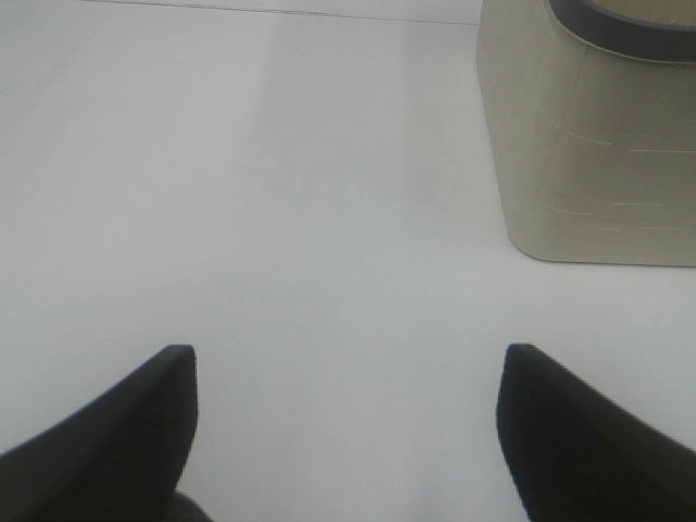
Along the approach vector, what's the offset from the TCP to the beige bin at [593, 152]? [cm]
About 23.7 centimeters.
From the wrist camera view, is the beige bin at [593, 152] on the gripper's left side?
No.
